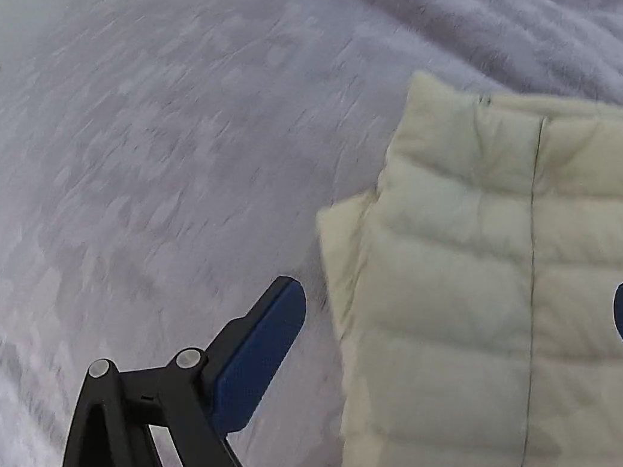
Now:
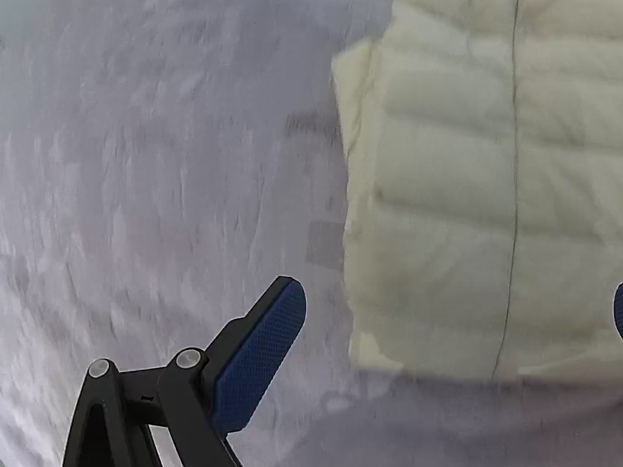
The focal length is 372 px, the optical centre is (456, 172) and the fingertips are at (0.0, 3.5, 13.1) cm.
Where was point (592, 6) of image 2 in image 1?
out of view
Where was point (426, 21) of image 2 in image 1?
[429, 180]
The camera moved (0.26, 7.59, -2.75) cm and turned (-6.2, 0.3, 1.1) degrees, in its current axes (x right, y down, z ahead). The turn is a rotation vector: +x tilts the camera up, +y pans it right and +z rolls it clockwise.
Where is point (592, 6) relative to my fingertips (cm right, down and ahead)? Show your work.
In image 1: out of view, so can't triangulate
Estimated depth ≈ 21.3 cm
Right of the camera ≈ 8.8 cm
Down from the camera ≈ -10.8 cm
From the fingertips = (right, down, depth) − fingertips = (8.8, -10.8, 21.3) − (0.0, 3.5, 13.1) = (8.8, -14.3, 8.2) cm
Is that point where the fingertips would close? no
